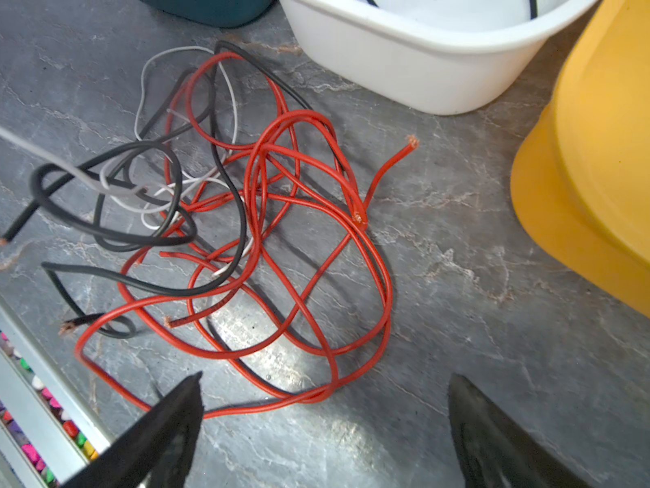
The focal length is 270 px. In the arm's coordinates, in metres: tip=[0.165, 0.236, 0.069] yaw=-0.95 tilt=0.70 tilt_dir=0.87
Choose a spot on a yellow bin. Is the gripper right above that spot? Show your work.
Yellow bin: pixel (610, 171)
Spot straight below the gripper: (337, 363)
Gap right in the picture ≈ 0.139 m
Gap up in the picture ≈ 0.088 m
Picture right, in the arm's axes = (cos(yaw), sin(yaw)) = (cos(-0.95), sin(-0.95)) = (0.582, -0.813)
Picture up, in the arm's axes = (-sin(yaw), cos(yaw)) = (0.813, 0.582)
Move = gap right * picture right + gap up * picture up = 0.139 * (0.582, -0.813) + 0.088 * (0.813, 0.582) = (0.152, -0.062) m
New position = tip + move = (0.165, 0.236) + (0.152, -0.062) = (0.317, 0.174) m
Distance to move = sqrt(0.152^2 + (-0.062)^2) = 0.164 m
Lined up (within 0.02 m)? 0.164 >= 0.02, so no
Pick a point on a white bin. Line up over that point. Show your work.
White bin: pixel (440, 55)
Spot straight below the gripper: (337, 363)
Gap right in the picture ≈ 0.049 m
Gap up in the picture ≈ 0.119 m
Picture right, in the arm's axes = (cos(yaw), sin(yaw)) = (cos(-0.95), sin(-0.95)) = (0.582, -0.813)
Picture up, in the arm's axes = (-sin(yaw), cos(yaw)) = (0.813, 0.582)
Move = gap right * picture right + gap up * picture up = 0.049 * (0.582, -0.813) + 0.119 * (0.813, 0.582) = (0.125, 0.029) m
New position = tip + move = (0.165, 0.236) + (0.125, 0.029) = (0.290, 0.265) m
Distance to move = sqrt(0.125^2 + 0.029^2) = 0.128 m
Lined up before the move (within 0.02 m)? 0.128 >= 0.02, so no
